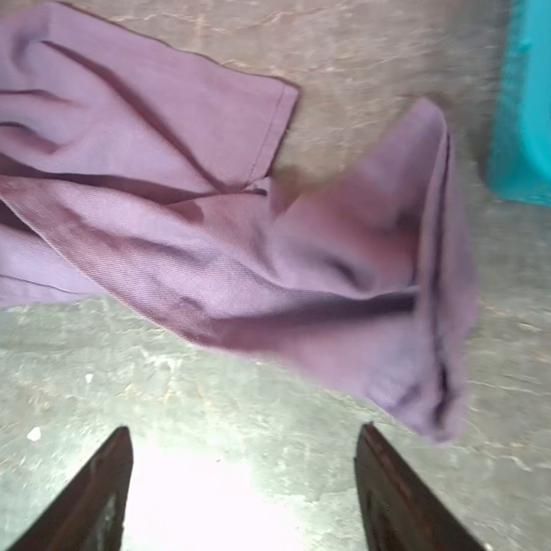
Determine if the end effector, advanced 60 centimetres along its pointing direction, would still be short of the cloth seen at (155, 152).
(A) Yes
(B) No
B
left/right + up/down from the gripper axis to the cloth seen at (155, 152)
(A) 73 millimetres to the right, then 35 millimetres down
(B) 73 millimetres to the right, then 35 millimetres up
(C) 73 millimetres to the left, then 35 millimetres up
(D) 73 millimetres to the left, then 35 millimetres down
C
